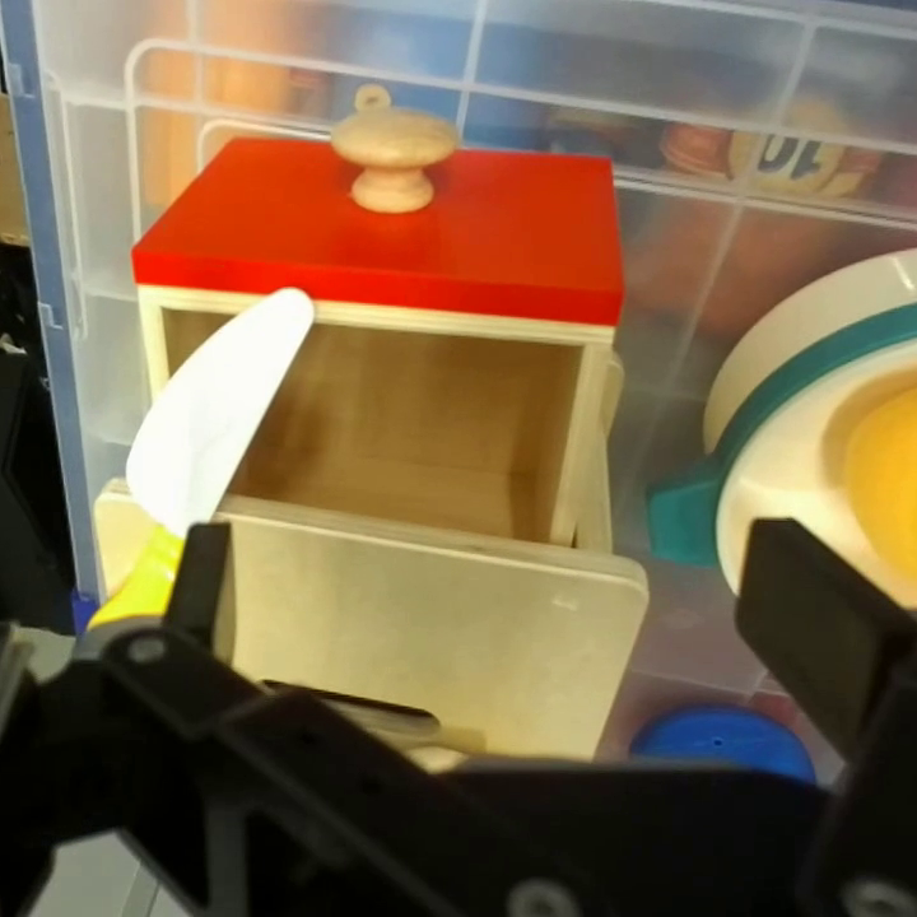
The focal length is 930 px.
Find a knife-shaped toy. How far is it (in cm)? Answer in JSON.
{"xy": [226, 406], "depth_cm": 22.2}
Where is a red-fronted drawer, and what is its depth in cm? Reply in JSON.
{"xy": [275, 243], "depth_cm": 22.6}
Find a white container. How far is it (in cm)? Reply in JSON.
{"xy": [899, 307], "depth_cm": 24.8}
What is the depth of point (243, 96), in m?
0.295
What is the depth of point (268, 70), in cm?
28.8
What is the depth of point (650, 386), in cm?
32.6
